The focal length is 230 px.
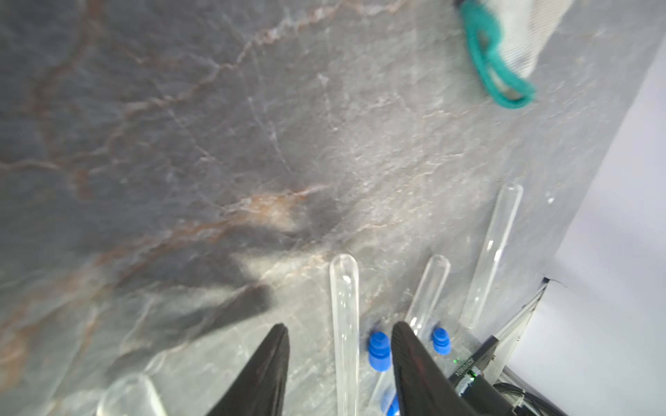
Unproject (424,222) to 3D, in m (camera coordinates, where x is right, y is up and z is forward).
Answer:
(0.055, -0.010, 0.145)

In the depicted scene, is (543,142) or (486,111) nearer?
(486,111)

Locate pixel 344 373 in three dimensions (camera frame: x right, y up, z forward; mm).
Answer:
(6, -106, 157)

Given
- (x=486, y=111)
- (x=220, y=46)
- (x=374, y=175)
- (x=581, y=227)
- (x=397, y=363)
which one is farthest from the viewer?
(x=581, y=227)

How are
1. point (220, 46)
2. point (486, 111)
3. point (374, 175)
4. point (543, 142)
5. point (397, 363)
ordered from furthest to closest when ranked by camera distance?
point (543, 142) → point (486, 111) → point (374, 175) → point (397, 363) → point (220, 46)

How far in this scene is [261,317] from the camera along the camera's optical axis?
10.2 cm

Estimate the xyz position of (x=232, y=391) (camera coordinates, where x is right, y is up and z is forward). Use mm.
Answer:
(-27, -46, 62)

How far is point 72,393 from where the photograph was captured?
72 millimetres

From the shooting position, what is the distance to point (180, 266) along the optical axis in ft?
0.249

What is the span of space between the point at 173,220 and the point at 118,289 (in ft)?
0.081

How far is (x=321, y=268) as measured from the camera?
4.36 inches

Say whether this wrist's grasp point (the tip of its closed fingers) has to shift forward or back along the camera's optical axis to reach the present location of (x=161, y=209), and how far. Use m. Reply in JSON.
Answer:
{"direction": "back", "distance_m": 0.028}

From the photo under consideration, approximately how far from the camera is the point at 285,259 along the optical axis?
98 mm

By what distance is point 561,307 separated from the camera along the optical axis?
0.501 m

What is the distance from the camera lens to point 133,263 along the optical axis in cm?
6.8

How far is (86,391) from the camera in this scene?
0.074m

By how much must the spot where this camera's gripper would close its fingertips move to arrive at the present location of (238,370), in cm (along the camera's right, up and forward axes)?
(-4.4, -1.9, 1.0)

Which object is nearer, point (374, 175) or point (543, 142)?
point (374, 175)

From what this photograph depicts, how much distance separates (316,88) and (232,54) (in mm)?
27

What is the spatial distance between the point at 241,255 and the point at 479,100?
14.3cm

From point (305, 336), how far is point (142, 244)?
8.7 centimetres

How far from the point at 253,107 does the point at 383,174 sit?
64 mm

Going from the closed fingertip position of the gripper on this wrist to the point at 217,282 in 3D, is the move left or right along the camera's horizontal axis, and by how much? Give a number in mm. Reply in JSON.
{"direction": "left", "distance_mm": 43}

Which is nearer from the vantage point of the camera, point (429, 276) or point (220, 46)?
point (220, 46)

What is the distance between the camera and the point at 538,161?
0.211 m

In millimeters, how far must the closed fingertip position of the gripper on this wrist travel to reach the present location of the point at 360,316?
53

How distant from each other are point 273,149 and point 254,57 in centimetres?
2.5
